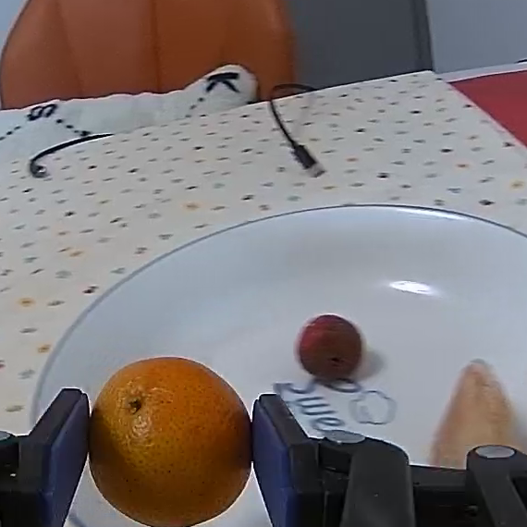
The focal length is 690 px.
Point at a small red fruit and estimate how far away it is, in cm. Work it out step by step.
Location: (331, 347)
Edges: (330, 314), (330, 381)
Size in the image = 381 - 314 = 67 px
True size ≈ 2.5 cm
Distance from the camera = focal length · true size / size in the image = 690 · 2.5 / 67 = 25.7 cm
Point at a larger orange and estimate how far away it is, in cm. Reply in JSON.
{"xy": [166, 434], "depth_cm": 12.3}
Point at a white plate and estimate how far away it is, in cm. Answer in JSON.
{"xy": [439, 292], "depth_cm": 27.3}
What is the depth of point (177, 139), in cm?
56.9
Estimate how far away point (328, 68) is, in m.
1.793
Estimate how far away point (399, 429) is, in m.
0.227
